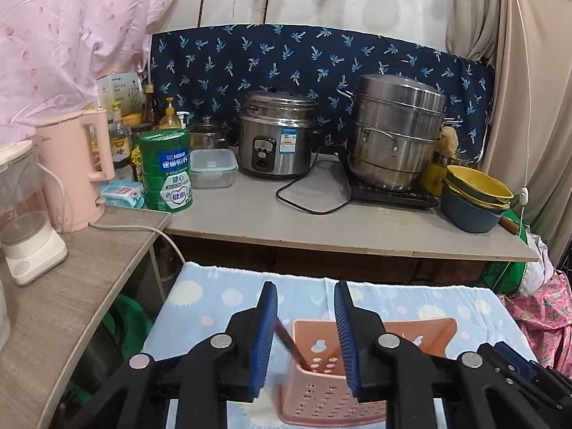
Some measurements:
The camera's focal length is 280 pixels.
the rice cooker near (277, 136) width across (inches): 9.4
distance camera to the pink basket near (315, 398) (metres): 0.228
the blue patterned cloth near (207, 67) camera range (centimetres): 93.6
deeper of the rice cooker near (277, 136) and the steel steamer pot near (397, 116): rice cooker
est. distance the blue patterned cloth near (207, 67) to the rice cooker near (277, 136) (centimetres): 49.4
